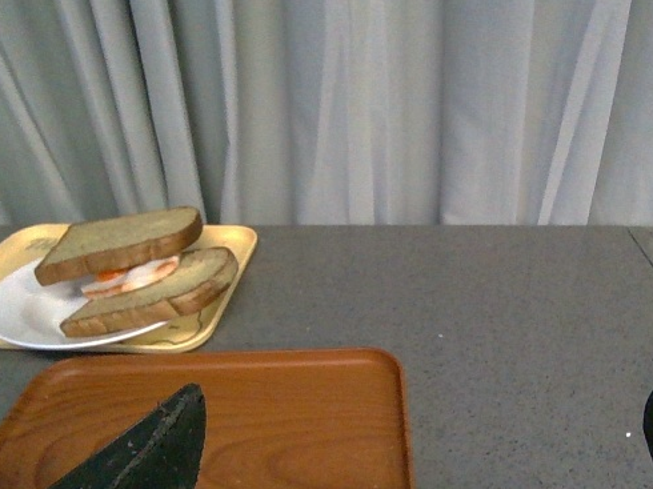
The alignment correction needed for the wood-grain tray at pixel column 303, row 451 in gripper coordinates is 6.6 cm to the left and 23.0 cm down.
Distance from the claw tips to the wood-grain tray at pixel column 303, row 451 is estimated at 31.0 cm.
